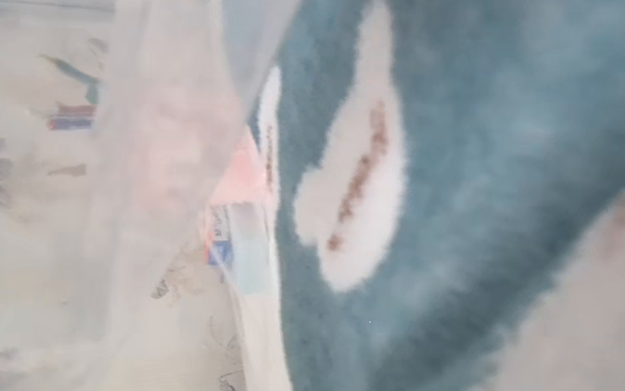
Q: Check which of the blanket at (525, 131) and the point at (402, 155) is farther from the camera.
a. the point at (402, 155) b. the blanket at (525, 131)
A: a.
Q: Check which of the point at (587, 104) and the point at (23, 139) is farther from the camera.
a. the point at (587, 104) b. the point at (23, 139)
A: b.
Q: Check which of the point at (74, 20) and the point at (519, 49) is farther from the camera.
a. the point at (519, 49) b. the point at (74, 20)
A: b.
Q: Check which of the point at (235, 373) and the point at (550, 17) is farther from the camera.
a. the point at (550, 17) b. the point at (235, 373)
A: b.
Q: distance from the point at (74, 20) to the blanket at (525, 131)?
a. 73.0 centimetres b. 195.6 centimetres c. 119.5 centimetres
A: a.
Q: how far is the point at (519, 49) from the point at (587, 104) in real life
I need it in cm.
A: 1.3 centimetres.
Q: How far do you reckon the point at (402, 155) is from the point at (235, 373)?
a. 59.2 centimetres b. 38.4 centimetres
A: a.
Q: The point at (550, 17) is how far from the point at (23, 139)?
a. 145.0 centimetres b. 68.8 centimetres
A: b.
